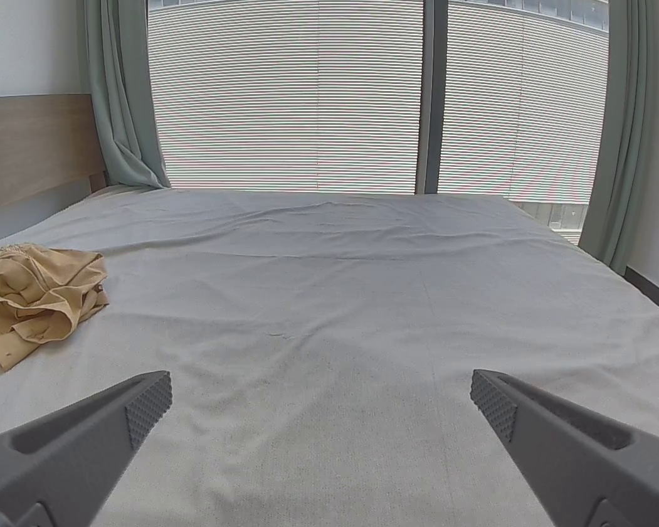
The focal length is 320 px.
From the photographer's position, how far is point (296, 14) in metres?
1.18

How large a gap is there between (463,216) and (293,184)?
80.2 centimetres

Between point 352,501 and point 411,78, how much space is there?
1544mm

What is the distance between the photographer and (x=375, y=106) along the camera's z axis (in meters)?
1.38

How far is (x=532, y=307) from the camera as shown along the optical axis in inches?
23.86

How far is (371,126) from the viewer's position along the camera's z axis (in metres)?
1.42

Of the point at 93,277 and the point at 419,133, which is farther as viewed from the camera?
the point at 419,133

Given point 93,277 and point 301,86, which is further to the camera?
point 301,86

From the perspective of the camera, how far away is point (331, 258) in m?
0.81

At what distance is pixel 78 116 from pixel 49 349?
1259mm

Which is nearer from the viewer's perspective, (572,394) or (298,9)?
(572,394)

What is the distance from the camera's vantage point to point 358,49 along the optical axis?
1.27 m

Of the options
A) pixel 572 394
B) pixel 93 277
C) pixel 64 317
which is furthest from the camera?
pixel 93 277

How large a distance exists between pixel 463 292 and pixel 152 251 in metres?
0.78

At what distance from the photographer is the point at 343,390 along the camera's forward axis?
44.0cm

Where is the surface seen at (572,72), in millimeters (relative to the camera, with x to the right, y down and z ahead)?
(1189, -866, 1166)

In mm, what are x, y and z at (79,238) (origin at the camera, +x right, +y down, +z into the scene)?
(-775, -54, 851)

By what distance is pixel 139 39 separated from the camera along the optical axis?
3.557 feet

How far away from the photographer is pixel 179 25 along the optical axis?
1165mm

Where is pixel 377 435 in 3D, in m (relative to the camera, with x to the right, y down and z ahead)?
(0.058, 0.208, 0.376)

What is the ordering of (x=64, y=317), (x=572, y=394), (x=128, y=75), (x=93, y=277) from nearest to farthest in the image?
(x=572, y=394), (x=64, y=317), (x=93, y=277), (x=128, y=75)

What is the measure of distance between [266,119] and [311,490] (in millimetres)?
1427

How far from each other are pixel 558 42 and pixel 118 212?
6.834 ft
